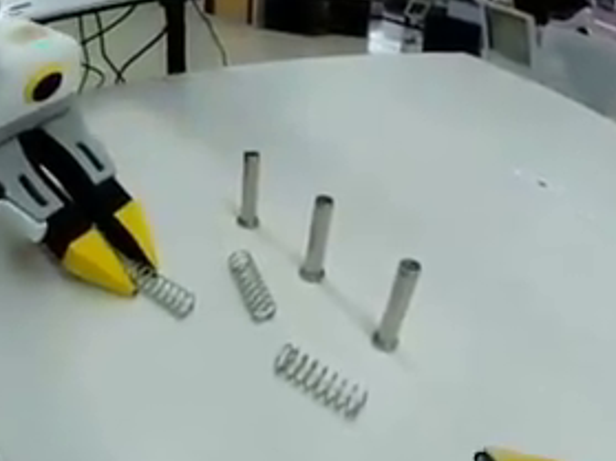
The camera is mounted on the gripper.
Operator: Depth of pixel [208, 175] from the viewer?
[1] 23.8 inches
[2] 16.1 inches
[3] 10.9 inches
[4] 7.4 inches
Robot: [2]
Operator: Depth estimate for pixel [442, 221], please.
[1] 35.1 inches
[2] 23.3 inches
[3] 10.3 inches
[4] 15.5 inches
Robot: [4]
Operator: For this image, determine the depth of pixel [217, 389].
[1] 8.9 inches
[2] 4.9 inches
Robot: [1]
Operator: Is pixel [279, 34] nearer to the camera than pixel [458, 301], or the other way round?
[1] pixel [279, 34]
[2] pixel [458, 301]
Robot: [2]
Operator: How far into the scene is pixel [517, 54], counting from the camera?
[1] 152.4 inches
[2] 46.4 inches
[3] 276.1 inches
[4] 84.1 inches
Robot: [4]
